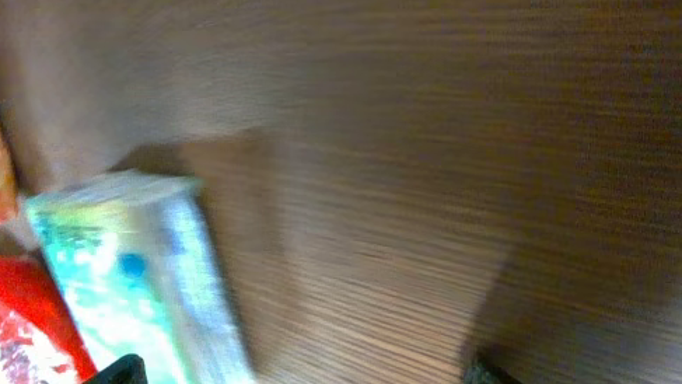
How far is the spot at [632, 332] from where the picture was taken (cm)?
7.8

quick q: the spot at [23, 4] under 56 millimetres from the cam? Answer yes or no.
No.

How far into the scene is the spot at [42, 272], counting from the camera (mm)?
183

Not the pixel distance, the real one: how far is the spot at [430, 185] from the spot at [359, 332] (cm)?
4.6

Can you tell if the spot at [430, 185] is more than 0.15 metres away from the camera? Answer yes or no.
No.

